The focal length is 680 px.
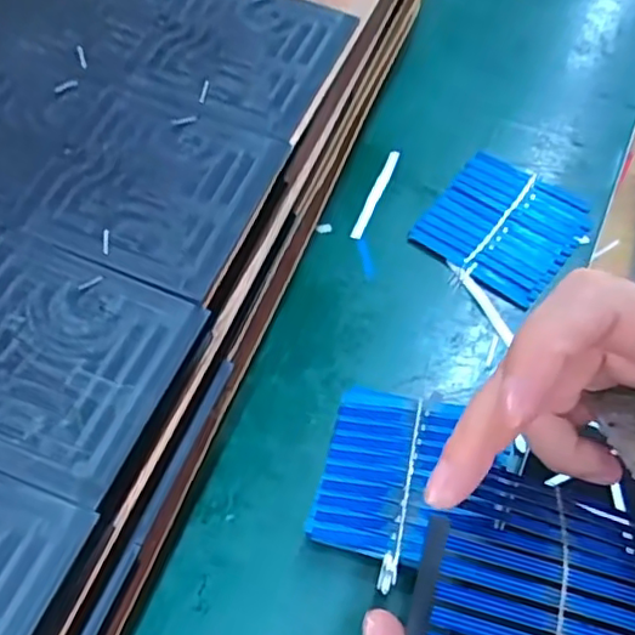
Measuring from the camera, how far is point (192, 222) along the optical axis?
0.26 m

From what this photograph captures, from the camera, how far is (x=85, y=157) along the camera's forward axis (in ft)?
0.92

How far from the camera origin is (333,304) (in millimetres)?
345

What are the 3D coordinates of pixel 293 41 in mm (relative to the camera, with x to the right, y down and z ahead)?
(-9, -116, 315)

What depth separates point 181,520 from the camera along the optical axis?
0.940 ft

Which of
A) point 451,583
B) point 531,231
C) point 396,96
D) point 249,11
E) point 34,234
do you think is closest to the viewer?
point 451,583

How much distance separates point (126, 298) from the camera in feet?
0.81

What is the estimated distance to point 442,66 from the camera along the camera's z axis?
0.43m

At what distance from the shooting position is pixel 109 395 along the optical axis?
0.23 metres

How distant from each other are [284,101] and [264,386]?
0.12 m

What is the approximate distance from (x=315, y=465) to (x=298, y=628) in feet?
0.23

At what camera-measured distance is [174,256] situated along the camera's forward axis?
257 mm

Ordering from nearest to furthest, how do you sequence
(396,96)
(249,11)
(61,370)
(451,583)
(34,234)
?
(451,583), (61,370), (34,234), (249,11), (396,96)

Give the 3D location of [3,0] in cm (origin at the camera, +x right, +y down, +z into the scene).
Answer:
(-13.6, -13.6, 33.1)

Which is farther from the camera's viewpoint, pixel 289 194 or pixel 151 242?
pixel 289 194

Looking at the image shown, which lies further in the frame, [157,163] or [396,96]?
[396,96]

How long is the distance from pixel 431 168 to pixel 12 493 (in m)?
0.28

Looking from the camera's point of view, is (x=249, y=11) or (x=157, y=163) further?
(x=249, y=11)

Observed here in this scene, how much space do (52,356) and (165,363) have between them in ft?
0.12

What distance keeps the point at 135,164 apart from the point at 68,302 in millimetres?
64

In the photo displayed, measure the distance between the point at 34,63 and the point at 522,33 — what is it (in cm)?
29.6

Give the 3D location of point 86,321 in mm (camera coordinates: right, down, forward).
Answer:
(-78, 3, 241)

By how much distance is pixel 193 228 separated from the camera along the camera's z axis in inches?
10.29
